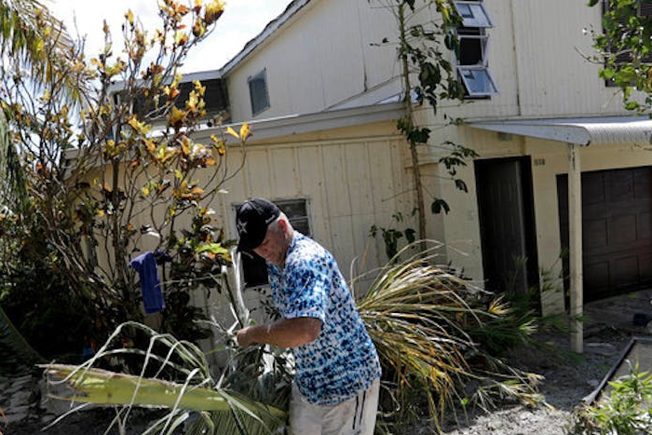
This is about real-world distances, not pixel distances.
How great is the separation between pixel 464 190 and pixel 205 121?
3.31 meters

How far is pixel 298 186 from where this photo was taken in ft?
25.7

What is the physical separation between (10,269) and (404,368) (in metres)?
6.12

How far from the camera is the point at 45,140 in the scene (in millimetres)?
6584

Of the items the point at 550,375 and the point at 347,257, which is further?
the point at 347,257

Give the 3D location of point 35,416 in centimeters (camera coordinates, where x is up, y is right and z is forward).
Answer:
(-200, -292, 662)

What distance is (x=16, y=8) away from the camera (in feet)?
20.4

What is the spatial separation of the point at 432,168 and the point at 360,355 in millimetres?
5327

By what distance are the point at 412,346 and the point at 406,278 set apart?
60cm

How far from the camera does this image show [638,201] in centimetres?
1091

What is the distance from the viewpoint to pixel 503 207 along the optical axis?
961cm

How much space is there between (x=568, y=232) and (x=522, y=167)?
45.1 inches

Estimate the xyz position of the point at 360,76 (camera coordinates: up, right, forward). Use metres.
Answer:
(1.94, 0.48, 9.91)

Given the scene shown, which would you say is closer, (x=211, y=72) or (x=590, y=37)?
(x=590, y=37)

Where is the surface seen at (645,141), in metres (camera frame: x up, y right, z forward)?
(0.84, 3.61, 8.07)

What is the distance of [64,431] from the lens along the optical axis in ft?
20.4

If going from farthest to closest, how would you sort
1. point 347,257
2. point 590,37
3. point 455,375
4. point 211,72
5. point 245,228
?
point 211,72, point 590,37, point 347,257, point 455,375, point 245,228

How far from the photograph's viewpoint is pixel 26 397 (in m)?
7.16

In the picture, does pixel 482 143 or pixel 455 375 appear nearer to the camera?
pixel 455 375

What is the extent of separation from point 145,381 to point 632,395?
7.71ft

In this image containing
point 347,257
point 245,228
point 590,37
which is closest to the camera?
point 245,228

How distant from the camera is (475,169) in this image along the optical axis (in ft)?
30.9

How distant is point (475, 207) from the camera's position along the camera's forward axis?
881 cm
